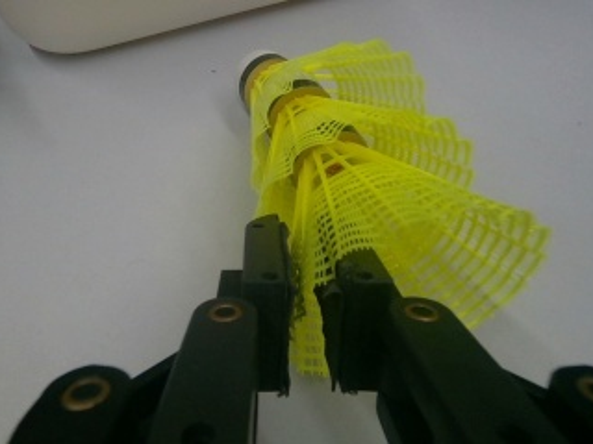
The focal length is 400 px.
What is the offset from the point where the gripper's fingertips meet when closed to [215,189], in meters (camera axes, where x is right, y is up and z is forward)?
(-0.031, 0.019, 0.044)

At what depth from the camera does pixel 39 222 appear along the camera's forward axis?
0.140 meters

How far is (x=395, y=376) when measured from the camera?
0.071 metres

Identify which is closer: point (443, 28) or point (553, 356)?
point (553, 356)

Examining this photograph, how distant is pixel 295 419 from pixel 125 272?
72mm

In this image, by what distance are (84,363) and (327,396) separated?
0.235 feet

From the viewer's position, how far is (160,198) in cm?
15.1

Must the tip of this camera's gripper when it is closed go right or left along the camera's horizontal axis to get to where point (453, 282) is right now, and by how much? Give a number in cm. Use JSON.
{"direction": "right", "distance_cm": 4.8}

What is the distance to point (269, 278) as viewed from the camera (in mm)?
77

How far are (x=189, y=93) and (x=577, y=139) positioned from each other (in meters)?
0.180

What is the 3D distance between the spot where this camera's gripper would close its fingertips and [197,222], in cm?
5.0

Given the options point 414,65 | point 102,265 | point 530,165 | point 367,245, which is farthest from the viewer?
point 414,65

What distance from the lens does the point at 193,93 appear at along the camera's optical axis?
18.9 centimetres

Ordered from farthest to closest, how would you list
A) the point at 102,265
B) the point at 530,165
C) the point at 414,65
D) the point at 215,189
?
the point at 414,65, the point at 530,165, the point at 215,189, the point at 102,265

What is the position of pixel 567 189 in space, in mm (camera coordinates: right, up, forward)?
(111, 13, 174)

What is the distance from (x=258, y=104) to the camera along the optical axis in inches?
5.49

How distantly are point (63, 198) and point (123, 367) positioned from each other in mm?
72

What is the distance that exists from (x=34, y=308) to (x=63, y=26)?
0.446 feet

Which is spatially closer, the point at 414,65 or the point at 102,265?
the point at 102,265

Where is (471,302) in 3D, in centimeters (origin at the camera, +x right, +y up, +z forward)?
(5.1, -2.4, 12.2)

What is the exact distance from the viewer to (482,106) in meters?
0.202

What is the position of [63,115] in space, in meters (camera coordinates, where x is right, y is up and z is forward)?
(-0.105, 0.048, 0.173)

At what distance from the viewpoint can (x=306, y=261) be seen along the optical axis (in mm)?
90

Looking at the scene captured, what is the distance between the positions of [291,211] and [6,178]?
12.0 centimetres

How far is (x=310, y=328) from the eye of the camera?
0.093m

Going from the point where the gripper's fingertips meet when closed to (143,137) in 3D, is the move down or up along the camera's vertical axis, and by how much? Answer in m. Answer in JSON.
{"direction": "up", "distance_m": 0.043}

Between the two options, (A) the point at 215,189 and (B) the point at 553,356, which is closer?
(B) the point at 553,356
